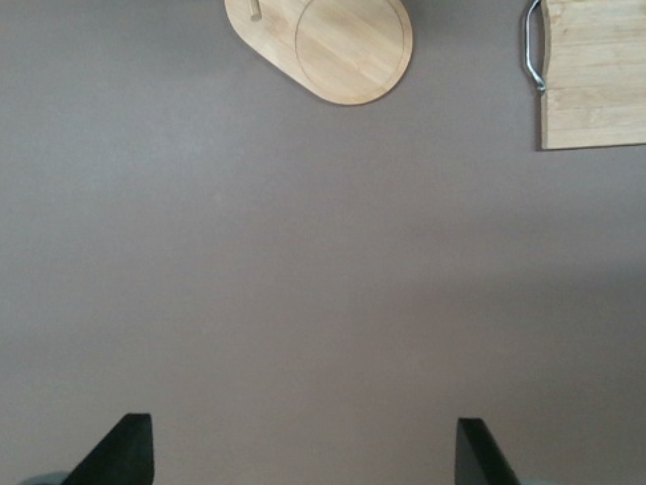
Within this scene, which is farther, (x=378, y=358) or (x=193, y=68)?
(x=378, y=358)

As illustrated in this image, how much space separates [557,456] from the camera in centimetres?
63.2

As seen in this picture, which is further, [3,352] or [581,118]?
[3,352]

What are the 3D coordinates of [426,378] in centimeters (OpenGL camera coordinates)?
(12.6, -16.6, -62.5)

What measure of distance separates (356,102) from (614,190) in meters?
0.317

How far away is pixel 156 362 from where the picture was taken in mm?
632

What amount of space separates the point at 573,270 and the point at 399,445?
30.2 cm

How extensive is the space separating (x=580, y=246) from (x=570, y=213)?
42 mm

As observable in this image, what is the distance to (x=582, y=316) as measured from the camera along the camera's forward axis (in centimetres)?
60.9

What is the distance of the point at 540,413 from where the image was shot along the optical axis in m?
0.626

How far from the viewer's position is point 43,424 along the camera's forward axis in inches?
25.51

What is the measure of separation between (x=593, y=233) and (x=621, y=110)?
0.459ft

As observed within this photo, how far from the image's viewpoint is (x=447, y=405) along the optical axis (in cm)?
62.9

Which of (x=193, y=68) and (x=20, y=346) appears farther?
(x=20, y=346)

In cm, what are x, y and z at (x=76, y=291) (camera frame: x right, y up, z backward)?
(-29.6, -5.9, -62.4)

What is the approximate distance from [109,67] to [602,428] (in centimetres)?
73.2

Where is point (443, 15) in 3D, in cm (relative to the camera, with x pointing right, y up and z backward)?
(13.3, 25.2, -56.9)

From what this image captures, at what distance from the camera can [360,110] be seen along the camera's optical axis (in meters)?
0.585

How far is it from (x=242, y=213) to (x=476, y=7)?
349 mm

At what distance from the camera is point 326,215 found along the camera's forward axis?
0.603 metres

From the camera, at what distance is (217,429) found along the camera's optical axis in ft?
2.105
